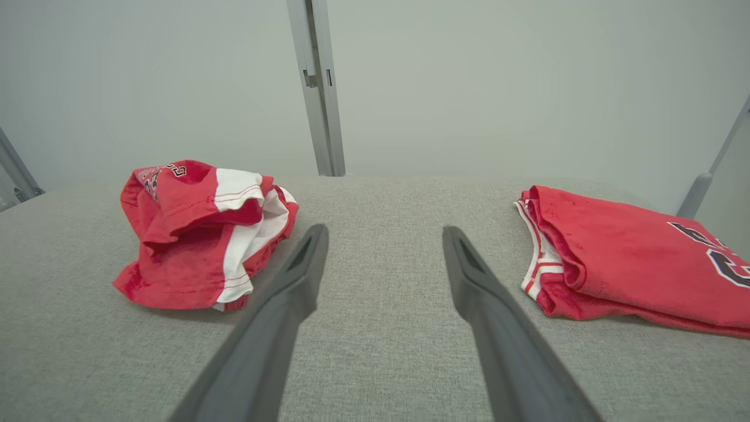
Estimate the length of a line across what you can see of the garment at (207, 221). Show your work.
True size ≈ 11.9 cm
Edges: (200, 307), (212, 166)
Size in the image = √((212 - 200)² + (307 - 166)²) = 142 px
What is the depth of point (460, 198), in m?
0.38
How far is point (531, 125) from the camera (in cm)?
68.8
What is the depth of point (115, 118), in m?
0.77
